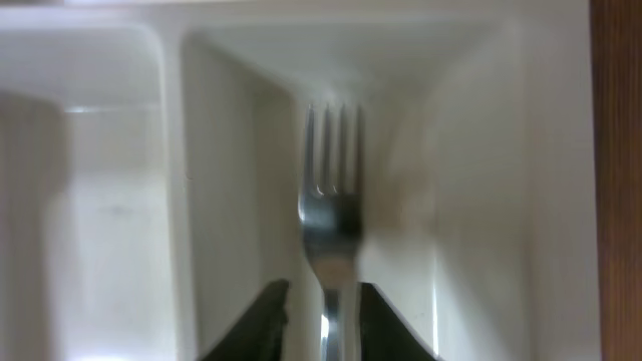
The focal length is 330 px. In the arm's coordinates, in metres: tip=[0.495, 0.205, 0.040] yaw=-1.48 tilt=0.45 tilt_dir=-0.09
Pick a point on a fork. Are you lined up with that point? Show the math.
Fork: at (328, 201)
Where the gripper would land: (309, 265)
Gap right in the picture: about 0.007 m
Gap up in the picture: about 0.026 m
Picture right, in the arm's axes = (cos(yaw), sin(yaw)) = (cos(-1.48), sin(-1.48)) = (0.091, -0.996)
Picture up, in the arm's axes = (-sin(yaw), cos(yaw)) = (0.996, 0.091)
Move = gap right * picture right + gap up * picture up = 0.007 * (0.091, -0.996) + 0.026 * (0.996, 0.091) = (0.027, -0.005) m
Goal = tip + move = (0.495, 0.205) + (0.027, -0.005) = (0.522, 0.200) m
Distance to move = sqrt(0.027^2 + (-0.005)^2) = 0.027 m
Lined up (within 0.02 m)? 0.027 >= 0.02, so no
